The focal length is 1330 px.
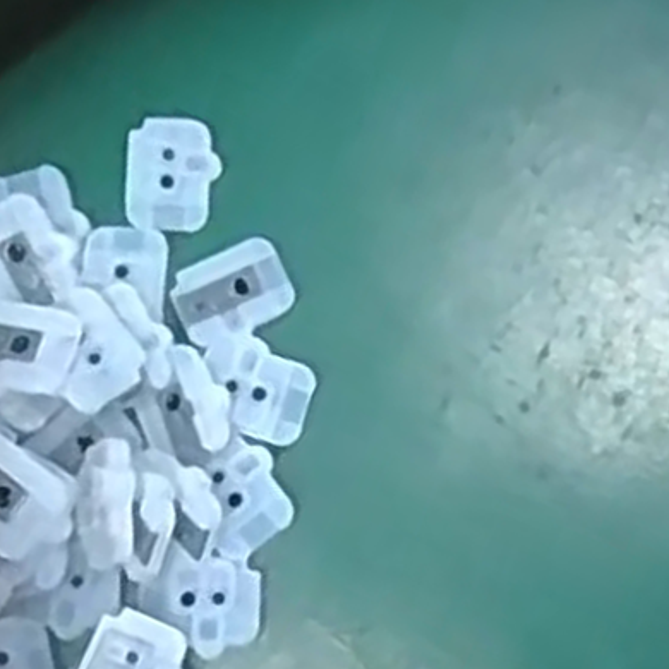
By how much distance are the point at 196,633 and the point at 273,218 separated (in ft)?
0.258

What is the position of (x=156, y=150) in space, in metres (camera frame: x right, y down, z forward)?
(-0.034, -0.035, 0.254)

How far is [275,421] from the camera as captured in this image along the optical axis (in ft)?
0.800

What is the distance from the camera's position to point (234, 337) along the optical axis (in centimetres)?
24.8

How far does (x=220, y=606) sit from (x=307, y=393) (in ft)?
0.134

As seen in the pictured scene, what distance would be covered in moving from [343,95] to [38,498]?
0.320 feet

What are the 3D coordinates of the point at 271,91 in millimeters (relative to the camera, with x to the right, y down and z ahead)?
(-12, -48, 262)

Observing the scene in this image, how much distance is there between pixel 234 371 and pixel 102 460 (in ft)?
0.097

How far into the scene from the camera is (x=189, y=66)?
0.263 meters

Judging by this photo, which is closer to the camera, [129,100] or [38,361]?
[38,361]

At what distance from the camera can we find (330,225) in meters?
0.256

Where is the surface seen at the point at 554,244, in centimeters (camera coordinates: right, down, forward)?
(4.2, -1.7, 25.4)

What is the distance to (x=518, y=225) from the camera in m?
0.254

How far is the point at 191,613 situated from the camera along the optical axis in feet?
0.772

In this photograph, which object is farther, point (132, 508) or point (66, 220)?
point (66, 220)

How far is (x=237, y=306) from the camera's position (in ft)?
0.818

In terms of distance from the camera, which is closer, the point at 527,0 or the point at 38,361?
the point at 38,361

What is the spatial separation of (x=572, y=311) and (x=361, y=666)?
77 mm

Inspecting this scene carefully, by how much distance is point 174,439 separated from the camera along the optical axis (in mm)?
239

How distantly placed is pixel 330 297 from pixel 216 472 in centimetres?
3.9

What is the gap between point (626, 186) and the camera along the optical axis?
0.256 metres
